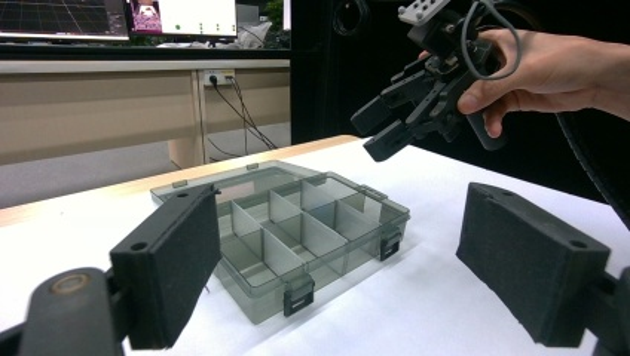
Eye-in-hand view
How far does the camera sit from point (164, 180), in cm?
52.0 centimetres

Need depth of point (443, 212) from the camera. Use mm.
437 millimetres

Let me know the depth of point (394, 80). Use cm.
34.3 centimetres

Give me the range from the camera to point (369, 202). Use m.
0.383 metres

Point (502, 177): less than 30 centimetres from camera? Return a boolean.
false

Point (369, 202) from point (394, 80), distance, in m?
0.140 metres

